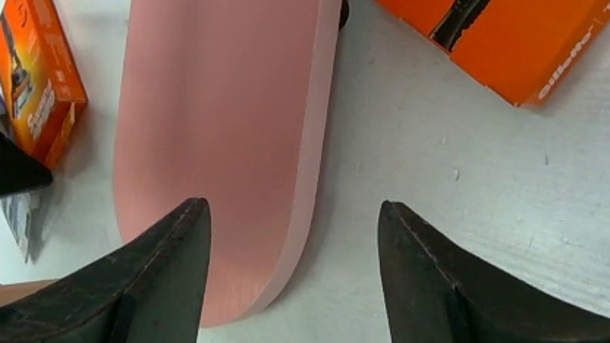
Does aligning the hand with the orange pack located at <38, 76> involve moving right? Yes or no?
no
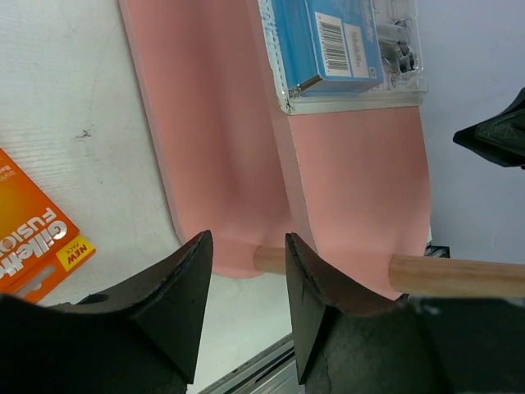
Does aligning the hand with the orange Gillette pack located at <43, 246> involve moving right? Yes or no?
no
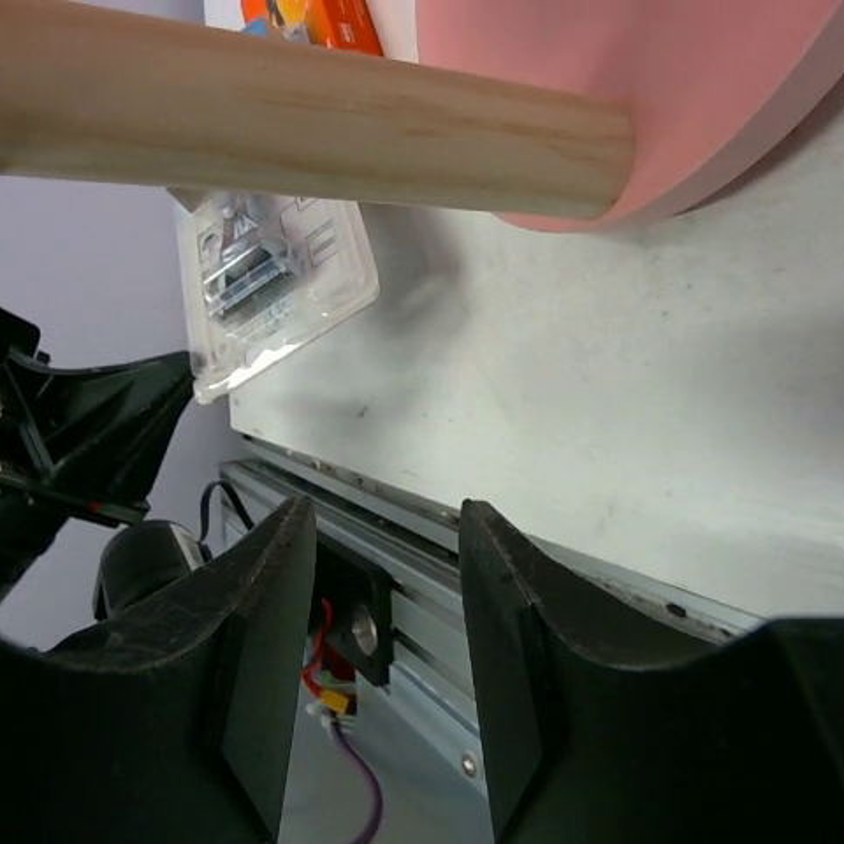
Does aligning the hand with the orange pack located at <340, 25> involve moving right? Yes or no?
no
